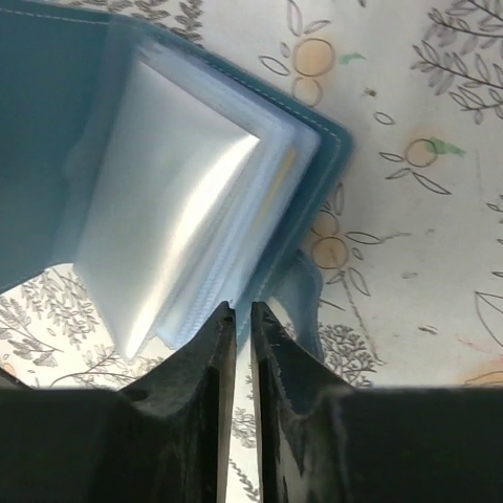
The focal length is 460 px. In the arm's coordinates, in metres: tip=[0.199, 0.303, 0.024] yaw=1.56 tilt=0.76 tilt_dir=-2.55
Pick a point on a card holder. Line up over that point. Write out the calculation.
Card holder: pixel (17, 62)
Spot straight below the gripper: (257, 301)
Offset right in the image ≈ -0.053 m
Offset up in the image ≈ 0.076 m
Image right, in the arm's axes = (cos(yaw), sin(yaw)) = (cos(1.56), sin(1.56)) = (0.011, 1.000)
Image up, in the arm's axes = (-sin(yaw), cos(yaw)) = (-1.000, 0.011)
Move = offset right × image right + offset up × image up = -0.053 × (0.011, 1.000) + 0.076 × (-1.000, 0.011) = (-0.077, -0.052) m
Goal = tip + move = (0.199, 0.303) + (-0.077, -0.052) = (0.122, 0.251) m
Distance to move = √((-0.077)² + (-0.052)²) = 0.093 m
Lined up to begin with (within 0.02 m)? 0.093 ≥ 0.02, so no
